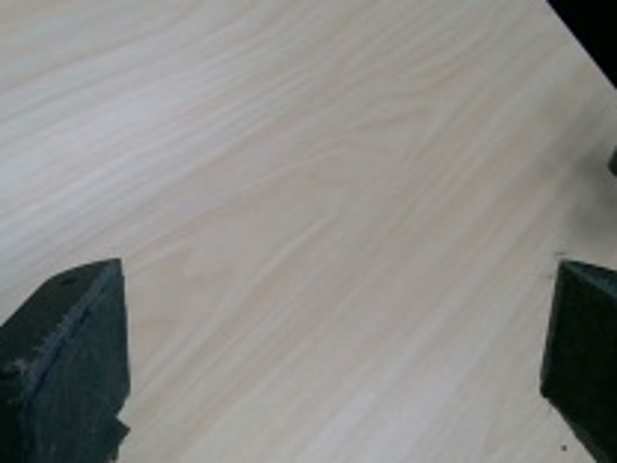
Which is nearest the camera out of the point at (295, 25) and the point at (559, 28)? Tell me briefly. The point at (295, 25), it seems.
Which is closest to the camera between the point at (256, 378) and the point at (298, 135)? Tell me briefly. The point at (256, 378) is nearer the lens.
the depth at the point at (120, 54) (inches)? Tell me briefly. Somewhere near 13.3 inches.
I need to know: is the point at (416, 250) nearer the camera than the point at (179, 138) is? no
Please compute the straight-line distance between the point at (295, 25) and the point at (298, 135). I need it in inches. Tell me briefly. My estimate is 3.2 inches.
